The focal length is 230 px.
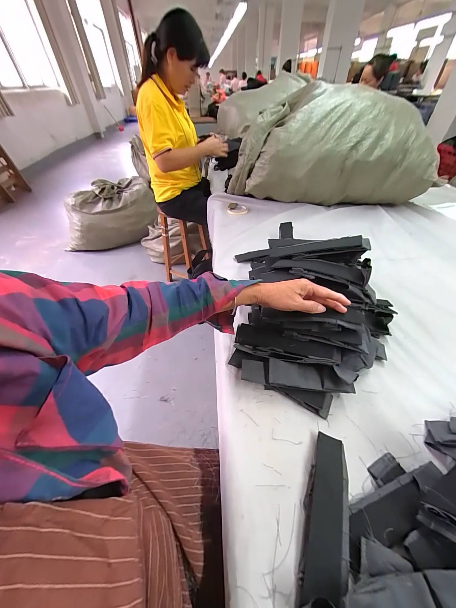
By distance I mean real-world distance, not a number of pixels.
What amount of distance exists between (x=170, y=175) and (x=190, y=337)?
91.7 centimetres

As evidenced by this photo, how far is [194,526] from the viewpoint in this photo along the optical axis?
13.91 inches

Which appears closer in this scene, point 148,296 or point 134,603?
point 134,603

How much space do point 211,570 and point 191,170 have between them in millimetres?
1485

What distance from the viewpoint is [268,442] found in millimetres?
366

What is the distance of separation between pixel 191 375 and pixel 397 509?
3.464 ft

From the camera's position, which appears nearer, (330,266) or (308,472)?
(308,472)

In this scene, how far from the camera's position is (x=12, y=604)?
118 millimetres

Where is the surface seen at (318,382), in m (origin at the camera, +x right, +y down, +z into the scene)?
(0.161, 0.139, 0.403)

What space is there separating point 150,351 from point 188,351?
0.23 meters

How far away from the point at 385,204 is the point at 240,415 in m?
1.11

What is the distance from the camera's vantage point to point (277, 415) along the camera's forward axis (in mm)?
395

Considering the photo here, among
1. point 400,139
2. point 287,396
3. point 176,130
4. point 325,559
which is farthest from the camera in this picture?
point 176,130

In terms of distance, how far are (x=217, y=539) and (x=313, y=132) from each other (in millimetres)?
1196

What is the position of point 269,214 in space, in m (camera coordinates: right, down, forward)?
(0.176, -0.384, 0.968)

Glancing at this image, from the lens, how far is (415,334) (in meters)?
0.53

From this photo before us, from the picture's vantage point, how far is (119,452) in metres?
0.21

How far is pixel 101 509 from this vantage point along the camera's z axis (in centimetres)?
16.8

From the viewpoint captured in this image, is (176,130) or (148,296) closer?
(148,296)

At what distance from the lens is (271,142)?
2.921 feet

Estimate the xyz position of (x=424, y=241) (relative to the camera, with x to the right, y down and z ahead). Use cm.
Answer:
(70.6, -22.4, 81.4)

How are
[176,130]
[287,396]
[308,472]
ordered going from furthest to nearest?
[176,130] > [287,396] > [308,472]

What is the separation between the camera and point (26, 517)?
0.13 meters
